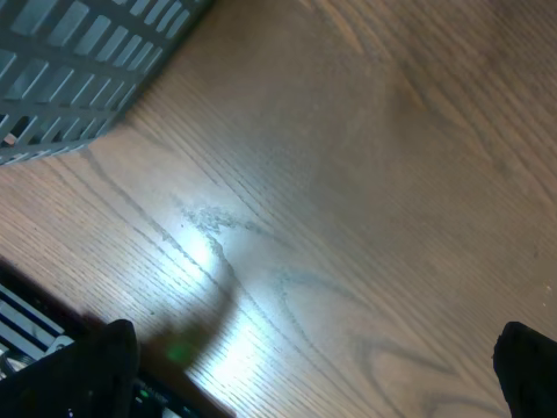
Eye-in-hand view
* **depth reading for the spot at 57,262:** 0.40 meters
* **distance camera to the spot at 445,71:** 0.33 meters
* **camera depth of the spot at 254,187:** 0.37 meters
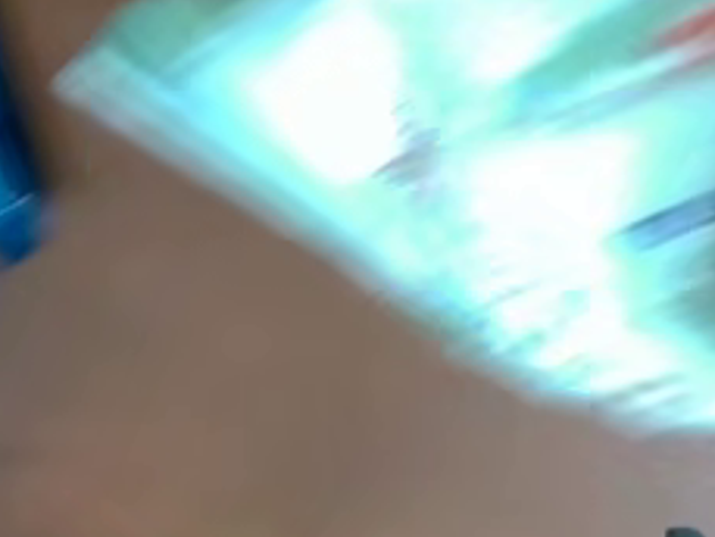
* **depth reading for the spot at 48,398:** 0.28 meters
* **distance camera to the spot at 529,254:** 0.12 meters
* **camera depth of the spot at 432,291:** 0.15 meters
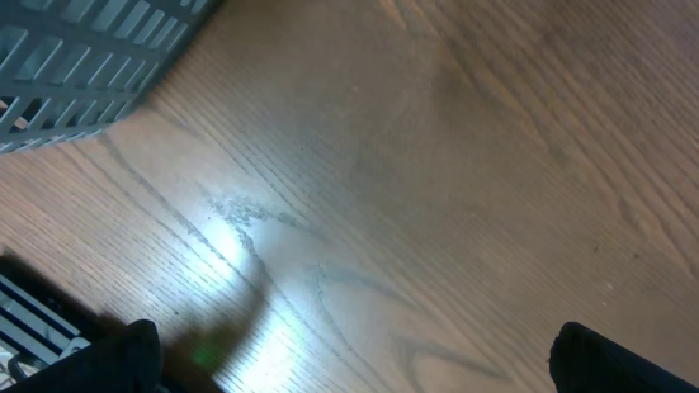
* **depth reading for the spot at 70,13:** 0.19 meters
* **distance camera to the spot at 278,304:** 0.39 meters
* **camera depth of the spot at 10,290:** 0.37 meters
